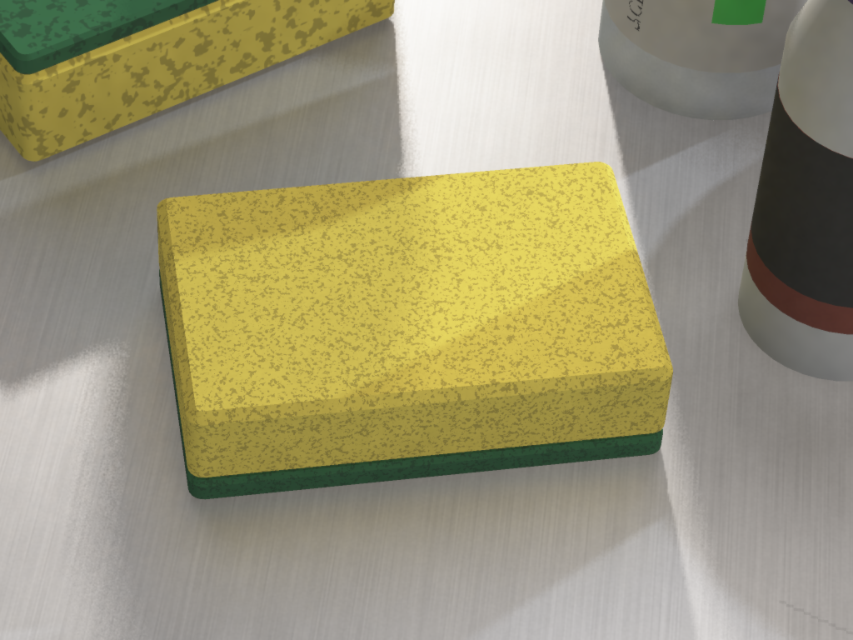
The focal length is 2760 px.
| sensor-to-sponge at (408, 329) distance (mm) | 567 |
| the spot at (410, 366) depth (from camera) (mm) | 560 |
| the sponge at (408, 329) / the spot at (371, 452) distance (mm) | 26 |
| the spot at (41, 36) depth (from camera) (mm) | 612 |
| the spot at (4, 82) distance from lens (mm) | 621 |
